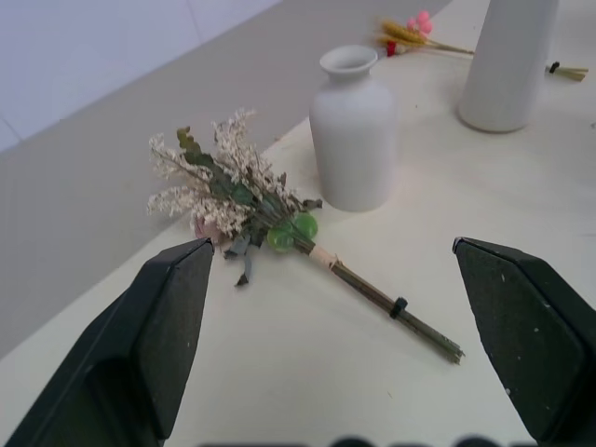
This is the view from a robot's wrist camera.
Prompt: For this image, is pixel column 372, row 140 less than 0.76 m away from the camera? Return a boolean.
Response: True

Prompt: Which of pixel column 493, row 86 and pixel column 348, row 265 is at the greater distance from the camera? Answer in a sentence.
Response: Given pixel column 493, row 86 and pixel column 348, row 265, the farther one from the lens is pixel column 493, row 86.

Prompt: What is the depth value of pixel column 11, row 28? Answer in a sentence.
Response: The camera sees pixel column 11, row 28 at a depth of 0.527 m.

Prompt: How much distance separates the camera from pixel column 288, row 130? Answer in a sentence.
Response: The camera is separated from pixel column 288, row 130 by 0.484 m.

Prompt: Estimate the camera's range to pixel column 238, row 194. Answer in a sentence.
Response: The distance between the lens and pixel column 238, row 194 is 0.326 m.

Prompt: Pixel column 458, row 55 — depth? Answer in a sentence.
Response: The range from the camera to pixel column 458, row 55 is 0.541 m.

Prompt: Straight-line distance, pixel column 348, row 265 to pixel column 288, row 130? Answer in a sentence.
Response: Taking depth into account, pixel column 348, row 265 and pixel column 288, row 130 are 0.234 m apart.

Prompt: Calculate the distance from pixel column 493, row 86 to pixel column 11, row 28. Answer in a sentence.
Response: As the crow flies, pixel column 493, row 86 to pixel column 11, row 28 is 0.652 m.

